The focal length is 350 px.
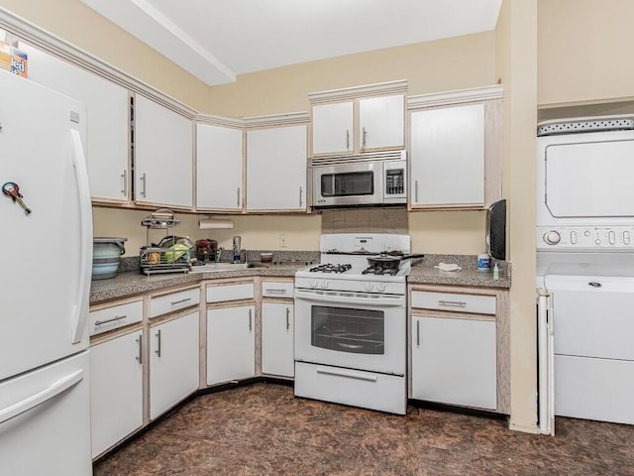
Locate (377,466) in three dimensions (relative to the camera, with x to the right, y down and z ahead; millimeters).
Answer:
(313, 1171, 1781)

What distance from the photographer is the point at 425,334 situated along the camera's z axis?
7.54 ft

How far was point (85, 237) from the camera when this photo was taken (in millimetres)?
1386

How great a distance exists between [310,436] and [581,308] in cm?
181

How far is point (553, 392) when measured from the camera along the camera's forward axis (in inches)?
78.8

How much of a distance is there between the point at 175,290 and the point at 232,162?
51.2 inches

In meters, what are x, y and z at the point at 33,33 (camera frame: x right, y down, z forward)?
(-1.40, -1.01, 1.71)

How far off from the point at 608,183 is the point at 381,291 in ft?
4.97

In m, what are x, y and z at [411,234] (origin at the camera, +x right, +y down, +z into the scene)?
(0.81, -0.03, 2.96)

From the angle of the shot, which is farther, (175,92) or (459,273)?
(175,92)

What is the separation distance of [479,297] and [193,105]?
122 inches

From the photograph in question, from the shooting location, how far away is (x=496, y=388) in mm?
2164

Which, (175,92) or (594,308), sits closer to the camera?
(594,308)

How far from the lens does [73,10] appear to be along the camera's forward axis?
7.63ft

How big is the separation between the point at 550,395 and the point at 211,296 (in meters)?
2.24

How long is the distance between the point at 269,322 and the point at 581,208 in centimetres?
222

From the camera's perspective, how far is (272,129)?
3.03 meters

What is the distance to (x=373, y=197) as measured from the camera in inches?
105

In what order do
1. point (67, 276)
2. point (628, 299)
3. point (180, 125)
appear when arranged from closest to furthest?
1. point (67, 276)
2. point (628, 299)
3. point (180, 125)

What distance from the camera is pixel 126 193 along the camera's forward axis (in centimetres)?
226

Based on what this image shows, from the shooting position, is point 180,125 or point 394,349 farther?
point 180,125

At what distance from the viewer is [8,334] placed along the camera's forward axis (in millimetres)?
1148

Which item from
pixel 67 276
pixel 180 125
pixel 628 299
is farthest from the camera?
pixel 180 125
